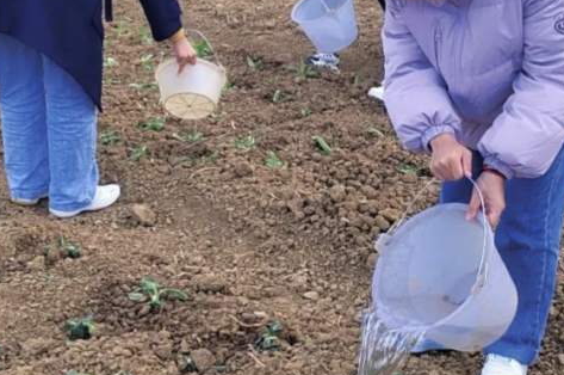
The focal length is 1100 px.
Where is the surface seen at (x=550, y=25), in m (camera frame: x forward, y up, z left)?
(2.36, 0.35, -0.58)

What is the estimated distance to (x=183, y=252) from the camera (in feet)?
12.5

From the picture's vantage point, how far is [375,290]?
8.45 feet

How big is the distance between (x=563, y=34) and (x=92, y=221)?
86.9 inches

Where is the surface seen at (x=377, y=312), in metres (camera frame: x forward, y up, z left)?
(2.57, -0.29, -0.23)

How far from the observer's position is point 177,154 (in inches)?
185

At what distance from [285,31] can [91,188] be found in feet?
8.38

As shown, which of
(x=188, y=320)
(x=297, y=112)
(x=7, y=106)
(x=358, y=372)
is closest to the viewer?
(x=358, y=372)

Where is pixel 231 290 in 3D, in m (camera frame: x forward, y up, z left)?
(3.52, -0.33, 0.16)

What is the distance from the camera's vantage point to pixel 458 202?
277 centimetres

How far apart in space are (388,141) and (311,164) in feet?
1.20

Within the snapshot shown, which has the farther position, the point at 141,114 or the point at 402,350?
the point at 141,114

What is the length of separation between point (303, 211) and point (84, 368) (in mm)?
1221

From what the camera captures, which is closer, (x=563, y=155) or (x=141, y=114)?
(x=563, y=155)

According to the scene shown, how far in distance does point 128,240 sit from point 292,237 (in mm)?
580

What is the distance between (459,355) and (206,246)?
1.13m

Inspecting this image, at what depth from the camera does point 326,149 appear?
461cm

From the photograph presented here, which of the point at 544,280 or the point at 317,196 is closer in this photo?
the point at 544,280

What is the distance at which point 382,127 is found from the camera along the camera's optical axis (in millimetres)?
4820

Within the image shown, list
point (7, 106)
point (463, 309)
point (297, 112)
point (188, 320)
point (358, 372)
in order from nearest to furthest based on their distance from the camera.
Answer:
1. point (463, 309)
2. point (358, 372)
3. point (188, 320)
4. point (7, 106)
5. point (297, 112)

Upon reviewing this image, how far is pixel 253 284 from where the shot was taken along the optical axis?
3.60m

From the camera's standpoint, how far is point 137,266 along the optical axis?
3.66 metres

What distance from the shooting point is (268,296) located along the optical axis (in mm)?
3528
